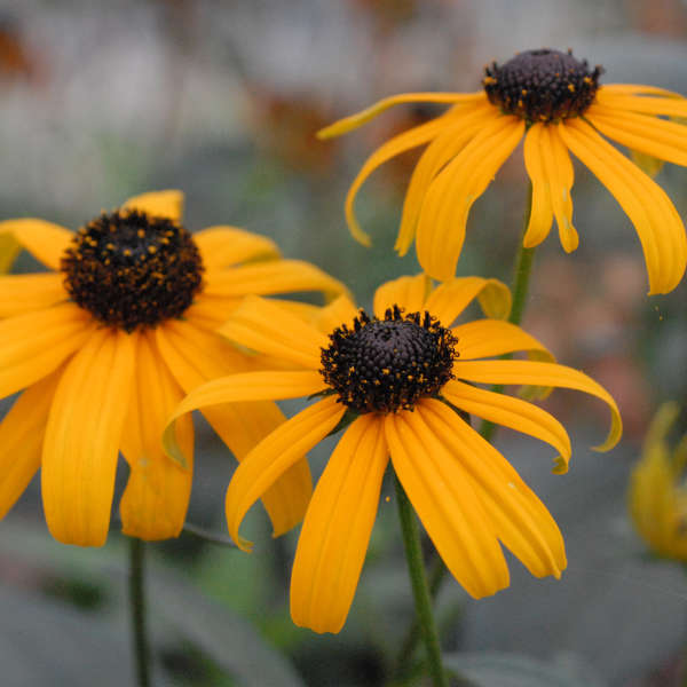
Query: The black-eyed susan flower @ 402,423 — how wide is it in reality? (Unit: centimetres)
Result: Probably around 4.7 centimetres.
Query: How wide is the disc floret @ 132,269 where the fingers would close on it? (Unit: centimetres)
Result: Maybe 1.6 centimetres.
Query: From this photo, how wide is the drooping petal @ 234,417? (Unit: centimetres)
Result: Around 0.7 centimetres, I'd say.
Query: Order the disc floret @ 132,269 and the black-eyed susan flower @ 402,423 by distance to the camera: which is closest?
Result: the black-eyed susan flower
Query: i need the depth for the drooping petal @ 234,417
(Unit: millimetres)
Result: Its depth is about 154 millimetres.
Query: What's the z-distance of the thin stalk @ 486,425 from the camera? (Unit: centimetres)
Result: Estimated at 15.8 centimetres.
